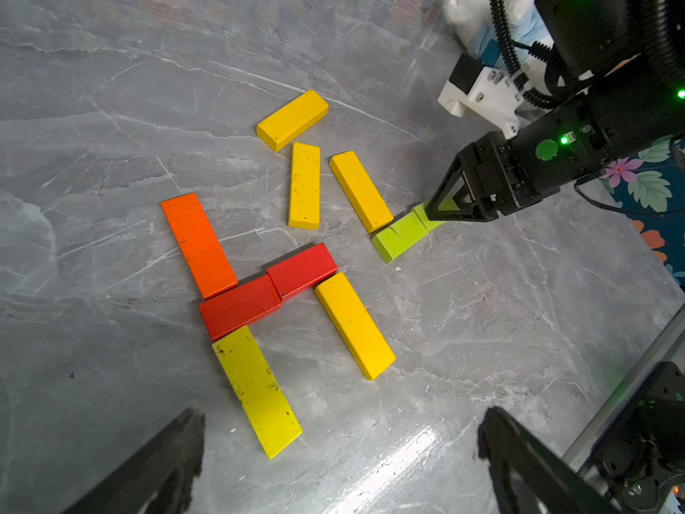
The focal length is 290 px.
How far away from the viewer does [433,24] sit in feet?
1.703

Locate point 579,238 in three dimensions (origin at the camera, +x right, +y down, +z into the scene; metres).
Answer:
(0.354, -0.025, 0.420)

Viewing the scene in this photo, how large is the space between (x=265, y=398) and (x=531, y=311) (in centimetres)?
31.5

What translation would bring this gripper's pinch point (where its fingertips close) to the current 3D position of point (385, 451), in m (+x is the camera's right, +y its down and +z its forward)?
(0.034, 0.103, 0.146)

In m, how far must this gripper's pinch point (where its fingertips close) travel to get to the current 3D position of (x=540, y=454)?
0.054

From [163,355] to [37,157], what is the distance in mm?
193

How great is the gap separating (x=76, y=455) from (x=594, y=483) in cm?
44.7

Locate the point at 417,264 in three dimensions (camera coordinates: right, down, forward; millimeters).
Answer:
(83, 8, 319)

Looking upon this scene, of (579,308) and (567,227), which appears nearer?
(579,308)

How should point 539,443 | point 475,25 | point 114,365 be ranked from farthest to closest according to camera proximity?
1. point 475,25
2. point 114,365
3. point 539,443

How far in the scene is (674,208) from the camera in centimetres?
49.1

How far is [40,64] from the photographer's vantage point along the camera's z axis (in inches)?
10.98

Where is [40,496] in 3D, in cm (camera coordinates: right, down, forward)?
(-18.4, 13.7, 17.8)

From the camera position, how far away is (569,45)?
0.589ft

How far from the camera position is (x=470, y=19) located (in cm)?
45.3

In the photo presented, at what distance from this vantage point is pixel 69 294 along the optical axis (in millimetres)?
219

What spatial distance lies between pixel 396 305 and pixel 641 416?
0.299 m

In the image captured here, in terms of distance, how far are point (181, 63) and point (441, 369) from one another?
0.417 metres

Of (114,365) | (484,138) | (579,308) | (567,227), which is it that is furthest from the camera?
(567,227)

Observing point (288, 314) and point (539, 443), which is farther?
point (288, 314)

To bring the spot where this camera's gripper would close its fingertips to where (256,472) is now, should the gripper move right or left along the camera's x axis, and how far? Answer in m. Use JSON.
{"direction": "left", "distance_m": 0.065}

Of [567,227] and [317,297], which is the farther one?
[567,227]

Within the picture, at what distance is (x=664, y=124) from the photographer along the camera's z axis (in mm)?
171

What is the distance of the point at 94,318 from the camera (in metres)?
0.218

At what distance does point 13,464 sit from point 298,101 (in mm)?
360

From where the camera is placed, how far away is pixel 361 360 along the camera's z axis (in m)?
0.250

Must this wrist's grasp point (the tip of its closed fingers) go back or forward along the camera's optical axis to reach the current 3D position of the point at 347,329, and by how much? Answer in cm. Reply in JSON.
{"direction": "forward", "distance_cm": 16.0}
